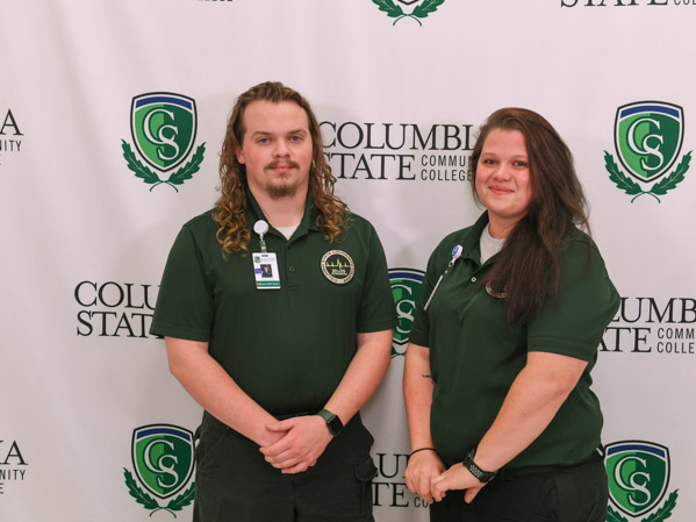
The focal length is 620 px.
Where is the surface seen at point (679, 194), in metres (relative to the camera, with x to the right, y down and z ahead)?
(1.10, -0.22, 2.02)

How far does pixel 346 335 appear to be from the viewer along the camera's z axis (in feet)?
5.71

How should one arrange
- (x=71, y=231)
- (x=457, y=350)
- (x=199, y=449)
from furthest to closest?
1. (x=71, y=231)
2. (x=199, y=449)
3. (x=457, y=350)

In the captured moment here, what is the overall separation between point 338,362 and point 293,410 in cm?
18

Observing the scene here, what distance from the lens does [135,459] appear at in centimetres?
220

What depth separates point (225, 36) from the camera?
2082 mm

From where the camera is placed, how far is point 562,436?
1.46 m

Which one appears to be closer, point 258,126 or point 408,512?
point 258,126

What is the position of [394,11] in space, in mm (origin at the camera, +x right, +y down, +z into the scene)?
(154, -828, 2048)

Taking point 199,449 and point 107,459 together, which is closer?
point 199,449

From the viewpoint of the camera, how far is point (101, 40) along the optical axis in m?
2.10

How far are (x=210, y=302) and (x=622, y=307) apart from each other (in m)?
1.36

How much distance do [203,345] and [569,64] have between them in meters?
1.46

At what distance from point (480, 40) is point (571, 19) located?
11.8 inches

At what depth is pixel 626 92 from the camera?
2.01 meters

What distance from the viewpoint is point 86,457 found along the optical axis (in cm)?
220

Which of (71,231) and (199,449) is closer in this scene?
(199,449)

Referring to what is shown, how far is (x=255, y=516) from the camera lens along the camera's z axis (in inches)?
65.1

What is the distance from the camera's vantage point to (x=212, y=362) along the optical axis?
1.66 metres

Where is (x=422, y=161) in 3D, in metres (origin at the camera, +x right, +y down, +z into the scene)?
(0.25, -0.34, 2.09)

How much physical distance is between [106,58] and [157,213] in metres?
0.54

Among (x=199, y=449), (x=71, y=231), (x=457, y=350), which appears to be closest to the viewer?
(x=457, y=350)

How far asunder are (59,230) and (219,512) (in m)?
1.12
